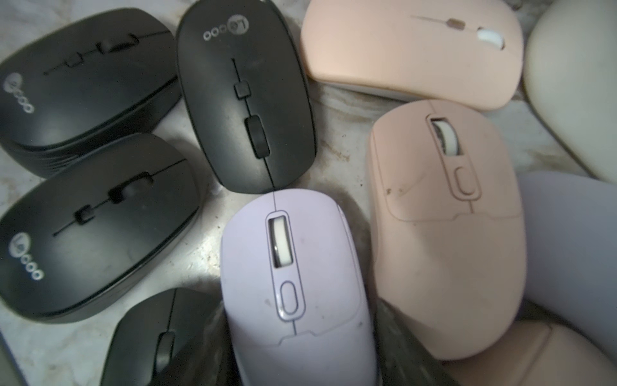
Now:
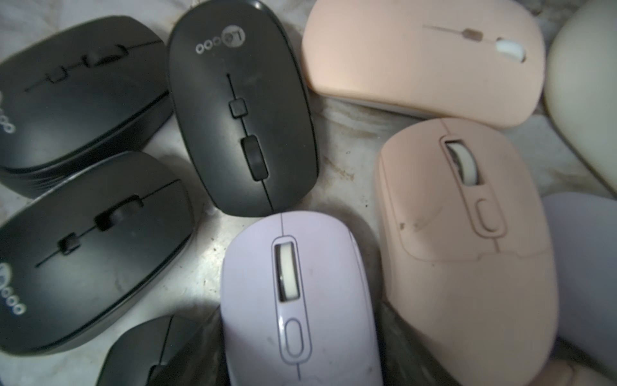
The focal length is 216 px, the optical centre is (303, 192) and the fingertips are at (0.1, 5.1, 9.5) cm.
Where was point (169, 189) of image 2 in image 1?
[176, 167]
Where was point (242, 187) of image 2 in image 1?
[245, 164]
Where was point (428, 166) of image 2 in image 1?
[414, 139]
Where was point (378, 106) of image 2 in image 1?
[371, 91]
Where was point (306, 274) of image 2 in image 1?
[298, 242]
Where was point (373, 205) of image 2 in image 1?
[367, 184]
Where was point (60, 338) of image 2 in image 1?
[75, 303]
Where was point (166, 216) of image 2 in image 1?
[174, 192]
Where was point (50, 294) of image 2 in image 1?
[66, 261]
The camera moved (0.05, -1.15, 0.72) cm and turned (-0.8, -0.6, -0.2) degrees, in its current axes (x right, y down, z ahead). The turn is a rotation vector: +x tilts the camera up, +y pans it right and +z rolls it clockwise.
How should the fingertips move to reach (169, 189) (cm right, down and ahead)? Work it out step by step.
Match in image 1: (176, 167)
Lens distortion: small
With the camera's turn undone = (176, 167) rotated by (0.8, 0.6, 0.2) degrees = (179, 164)
Disparity in y = 164 - 189 = -25 px
Pixels from centre = 164 - 192 = -28 px
Depth = (focal length × move down - pixels from centre × move ahead) / disparity = (216 × (-1.15) - (-28) × 0.72) / (-25) = (-248.4 - (-20.16)) / (-25) = -228.24 / (-25) = 9.1 cm
Right of the camera = (x - centre x) × depth / focal length = (169 - 303) × 9.1 / 216 = -5.6 cm
Down from the camera = (y - centre y) × depth / focal length = (189 - 192) × 9.1 / 216 = -0.1 cm
Offset = (right, down, depth) - fingertips = (-5.6, -0.1, 9.1) - (0.1, 5.1, 9.5) = (-5.7, -5.2, -0.4) cm
Between the fingers? no
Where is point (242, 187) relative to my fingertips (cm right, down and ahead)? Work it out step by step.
Match in image 1: (245, 164)
Lens distortion: small
With the camera's turn undone = (245, 164) rotated by (0.8, 0.6, 0.2) degrees = (247, 161)
Disparity in y = 161 - 187 = -26 px
Pixels from centre = 161 - 192 = -31 px
Depth = (focal length × move down - pixels from centre × move ahead) / disparity = (216 × (-1.15) - (-31) × 0.72) / (-26) = (-248.4 - (-22.32)) / (-26) = -226.08 / (-26) = 8.7 cm
Right of the camera = (x - centre x) × depth / focal length = (242 - 303) × 8.7 / 216 = -2.5 cm
Down from the camera = (y - centre y) × depth / focal length = (187 - 192) × 8.7 / 216 = -0.2 cm
Offset = (right, down, depth) - fingertips = (-2.5, -0.2, 8.7) - (0.1, 5.1, 9.5) = (-2.6, -5.3, -0.8) cm
Between the fingers? no
